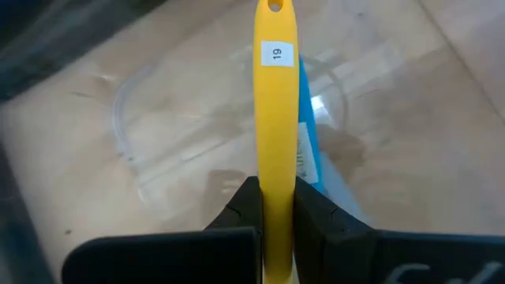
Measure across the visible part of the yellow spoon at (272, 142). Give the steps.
Real size ≈ 1.3 cm
Opposite edges: (256, 142), (296, 142)
Apparent size = 296 - 256 = 40 px
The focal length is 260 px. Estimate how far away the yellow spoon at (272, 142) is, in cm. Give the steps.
Depth = focal length · real size / apparent size = 260 · 1.3 / 40 = 8.4 cm
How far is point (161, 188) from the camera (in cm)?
13.6
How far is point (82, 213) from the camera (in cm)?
14.4
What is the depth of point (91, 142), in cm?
14.3
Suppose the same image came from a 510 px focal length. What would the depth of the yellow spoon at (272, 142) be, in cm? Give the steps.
Depth = focal length · real size / apparent size = 510 · 1.3 / 40 = 16.6 cm
